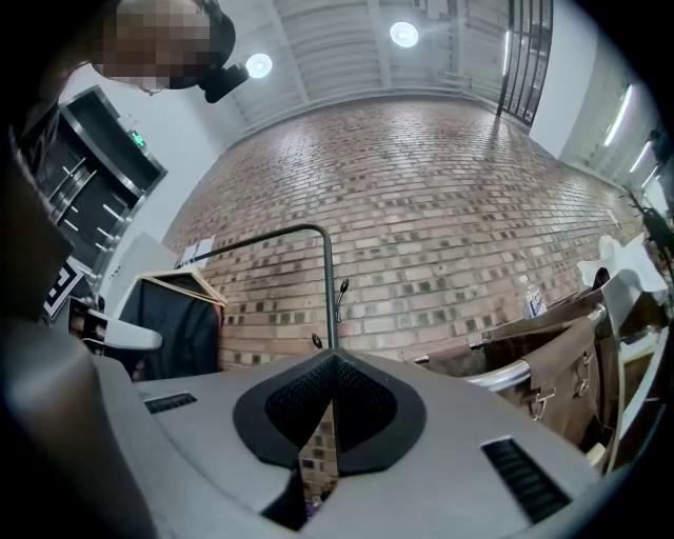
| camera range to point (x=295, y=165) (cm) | 128.4 |
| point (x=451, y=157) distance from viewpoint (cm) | 94.1 |
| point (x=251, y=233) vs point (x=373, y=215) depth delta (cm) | 16.3 |
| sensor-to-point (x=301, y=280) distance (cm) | 72.7 |
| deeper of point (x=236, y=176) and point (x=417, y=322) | point (x=236, y=176) |
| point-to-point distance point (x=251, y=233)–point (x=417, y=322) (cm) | 106.9 |
